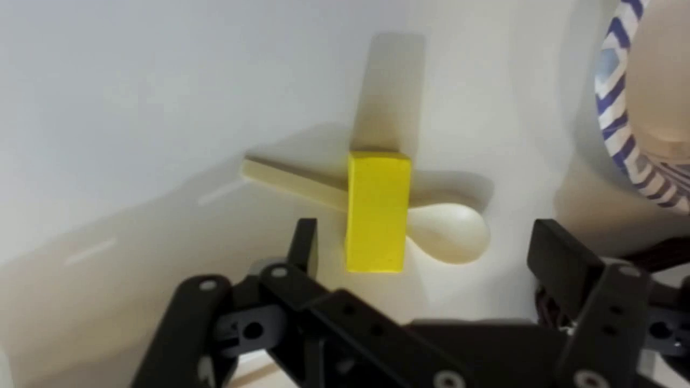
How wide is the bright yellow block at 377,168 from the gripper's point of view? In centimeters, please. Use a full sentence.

The real-world width of the bright yellow block at 377,168 is close to 3.0 cm.

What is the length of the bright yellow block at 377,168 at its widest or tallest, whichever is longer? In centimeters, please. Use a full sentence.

Physically, the bright yellow block at 377,168 is about 6.4 cm in length.

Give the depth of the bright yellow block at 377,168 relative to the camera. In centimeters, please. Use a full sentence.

In this image, the depth of the bright yellow block at 377,168 is roughly 19.9 cm.

